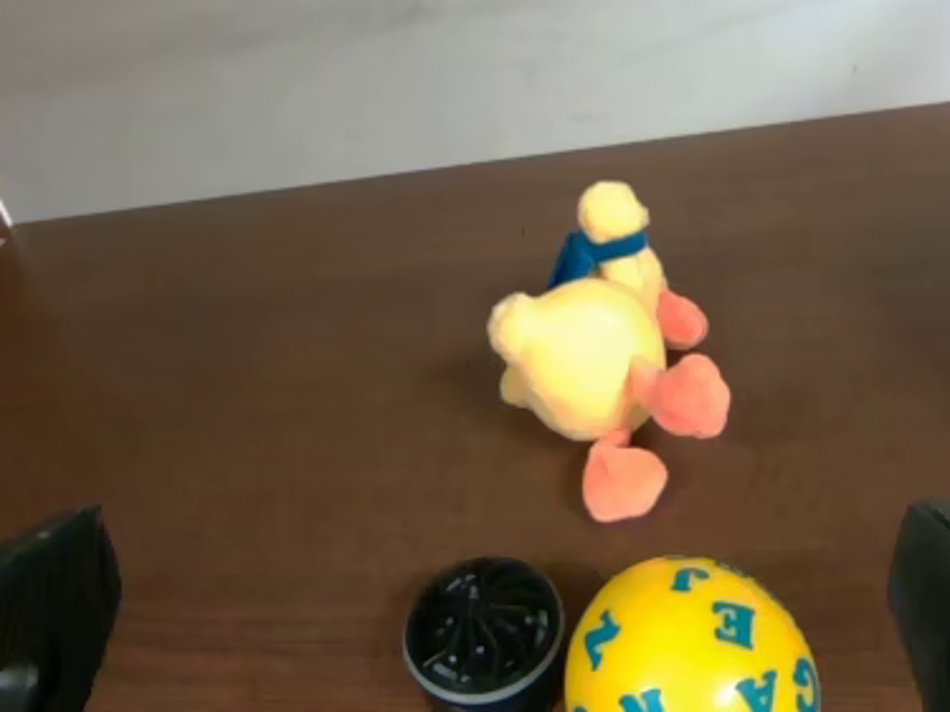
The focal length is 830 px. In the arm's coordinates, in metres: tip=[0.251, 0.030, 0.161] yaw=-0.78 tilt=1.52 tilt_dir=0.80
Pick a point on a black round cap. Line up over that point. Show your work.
Black round cap: at (485, 629)
Going straight down, the gripper lands: below the picture
Gap right in the picture ≈ -0.033 m
Gap up in the picture ≈ 0.098 m
Picture right, in the arm's axes = (cos(yaw), sin(yaw)) = (cos(-0.78), sin(-0.78)) = (0.711, -0.703)
Picture up, in the arm's axes = (-sin(yaw), cos(yaw)) = (0.703, 0.711)
Move = gap right · picture right + gap up · picture up = -0.033 · (0.711, -0.703) + 0.098 · (0.703, 0.711) = (0.045, 0.093) m
Goal = tip + move = (0.251, 0.030) + (0.045, 0.093) = (0.296, 0.123) m
Length of the move = √(0.045² + 0.093²) = 0.103 m
Lined up to begin with (within 0.02 m)? 0.103 ≥ 0.02, so no
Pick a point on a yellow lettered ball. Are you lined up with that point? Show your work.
Yellow lettered ball: at (690, 644)
Going straight down, the gripper lands: below the picture
Gap right in the picture ≈ 0.027 m
Gap up in the picture ≈ 0.067 m
Picture right, in the arm's axes = (cos(yaw), sin(yaw)) = (cos(-0.78), sin(-0.78)) = (0.711, -0.703)
Picture up, in the arm's axes = (-sin(yaw), cos(yaw)) = (0.703, 0.711)
Move = gap right · picture right + gap up · picture up = 0.027 · (0.711, -0.703) + 0.067 · (0.703, 0.711) = (0.066, 0.029) m
Goal = tip + move = (0.251, 0.030) + (0.066, 0.029) = (0.317, 0.059) m
Length of the move = √(0.066² + 0.029²) = 0.072 m
Lined up (within 0.02 m)? 0.072 ≥ 0.02, so no
